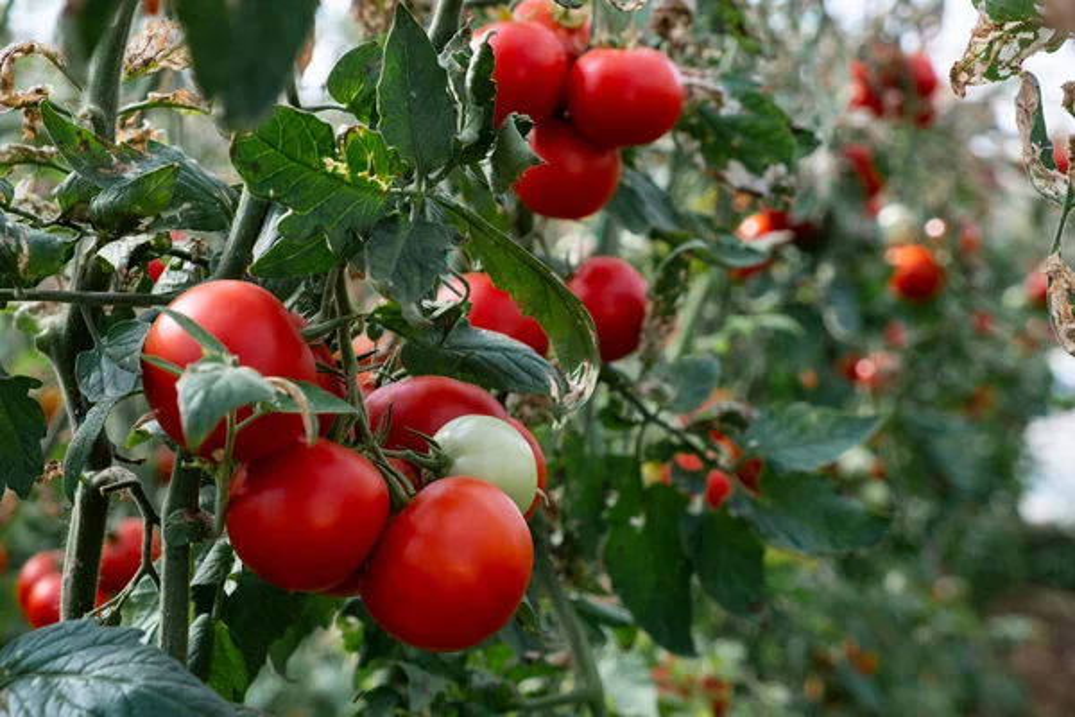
* **the ripe red tomato at (251,348) real width:** 70 mm
* **farther target (the tomato cluster at (894,83), the ripe red tomato at (251,348)):** The tomato cluster
* **sensor-to-green leaf at (538,302) distance:** 733 mm
* **the pale green tomato at (491,456) camera range:** 711 mm
* **physical length of the pale green tomato at (491,456):** 47 mm
